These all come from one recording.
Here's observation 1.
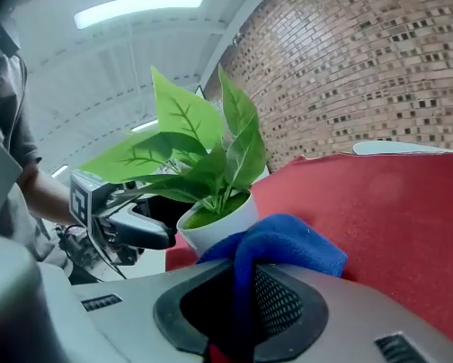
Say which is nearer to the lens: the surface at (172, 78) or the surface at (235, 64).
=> The surface at (235, 64)
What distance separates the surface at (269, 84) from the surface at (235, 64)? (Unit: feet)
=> 2.9 feet
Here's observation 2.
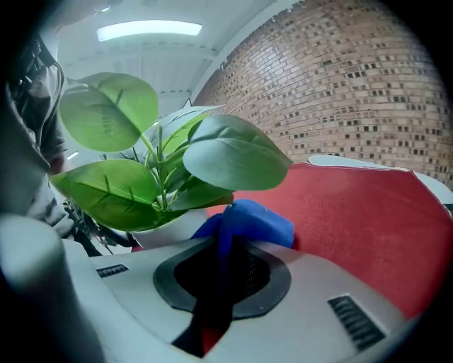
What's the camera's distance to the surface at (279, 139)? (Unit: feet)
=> 4.8 feet
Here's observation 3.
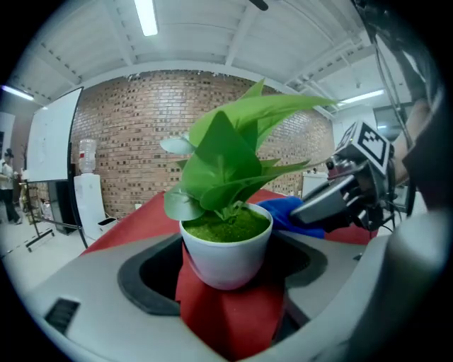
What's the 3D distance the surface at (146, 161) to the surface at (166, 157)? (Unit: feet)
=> 1.1 feet
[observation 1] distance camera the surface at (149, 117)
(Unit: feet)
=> 15.1 feet
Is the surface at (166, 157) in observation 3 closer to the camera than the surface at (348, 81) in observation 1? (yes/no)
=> No
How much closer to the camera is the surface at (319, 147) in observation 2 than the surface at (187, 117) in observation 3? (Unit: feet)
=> 1.7 feet
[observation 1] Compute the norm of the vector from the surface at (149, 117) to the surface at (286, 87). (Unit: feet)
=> 16.1 feet
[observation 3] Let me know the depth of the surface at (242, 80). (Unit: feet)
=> 5.8 feet
